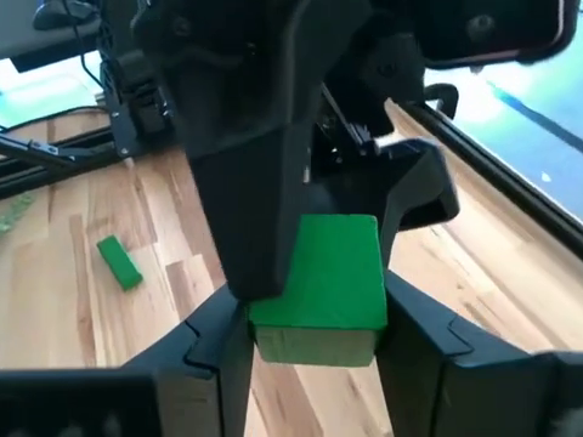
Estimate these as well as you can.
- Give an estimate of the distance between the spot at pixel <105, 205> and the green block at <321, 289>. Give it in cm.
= 49.6
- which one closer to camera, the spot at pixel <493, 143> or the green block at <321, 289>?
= green block at <321, 289>
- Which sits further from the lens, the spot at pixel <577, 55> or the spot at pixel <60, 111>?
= spot at pixel <577, 55>
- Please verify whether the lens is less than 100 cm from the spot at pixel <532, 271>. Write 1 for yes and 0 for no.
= 1
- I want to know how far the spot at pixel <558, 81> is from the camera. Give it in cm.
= 217.7
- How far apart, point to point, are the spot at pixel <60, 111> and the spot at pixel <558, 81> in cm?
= 242.9
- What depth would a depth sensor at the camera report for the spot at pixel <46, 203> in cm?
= 52.4
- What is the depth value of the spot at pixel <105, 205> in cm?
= 51.5
